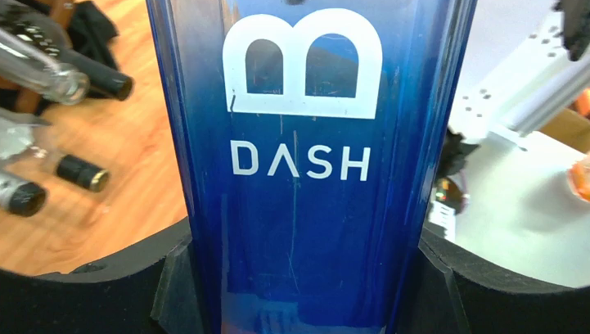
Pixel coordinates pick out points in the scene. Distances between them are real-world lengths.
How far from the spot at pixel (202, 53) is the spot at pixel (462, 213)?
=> 658 mm
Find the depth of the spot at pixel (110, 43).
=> 627 mm
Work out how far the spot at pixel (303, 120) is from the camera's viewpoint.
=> 74 mm
